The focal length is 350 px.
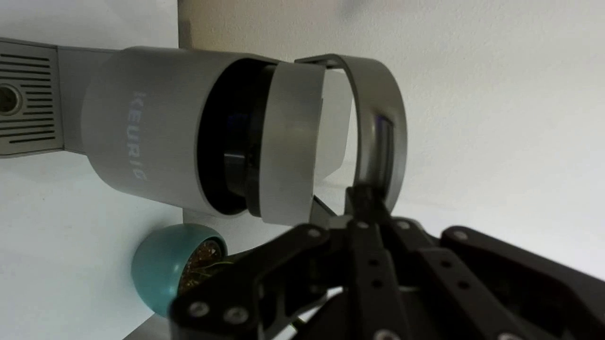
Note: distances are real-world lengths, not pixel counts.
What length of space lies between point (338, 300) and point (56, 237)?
465 mm

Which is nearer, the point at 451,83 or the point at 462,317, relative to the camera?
the point at 462,317

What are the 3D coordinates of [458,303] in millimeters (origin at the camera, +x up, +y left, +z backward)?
(-31, -36, -81)

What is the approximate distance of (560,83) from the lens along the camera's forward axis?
0.59 metres

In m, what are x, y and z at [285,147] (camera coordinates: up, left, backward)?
(0.014, 0.010, -0.200)

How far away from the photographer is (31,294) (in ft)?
1.36

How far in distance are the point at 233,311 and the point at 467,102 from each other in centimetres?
66.8

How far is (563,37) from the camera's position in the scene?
57.5 cm

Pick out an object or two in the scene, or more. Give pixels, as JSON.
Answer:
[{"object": "curved handle band", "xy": [383, 118]}]

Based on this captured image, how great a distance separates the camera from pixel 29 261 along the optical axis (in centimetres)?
40.5

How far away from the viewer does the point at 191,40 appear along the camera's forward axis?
2.733ft

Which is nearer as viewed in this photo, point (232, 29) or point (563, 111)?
point (563, 111)

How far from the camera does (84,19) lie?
1.351 feet

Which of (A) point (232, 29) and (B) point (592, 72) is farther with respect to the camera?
(A) point (232, 29)

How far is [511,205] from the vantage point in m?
0.66

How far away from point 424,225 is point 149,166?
62.8 cm

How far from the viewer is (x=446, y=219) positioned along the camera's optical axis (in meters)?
0.71

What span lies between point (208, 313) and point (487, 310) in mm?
64
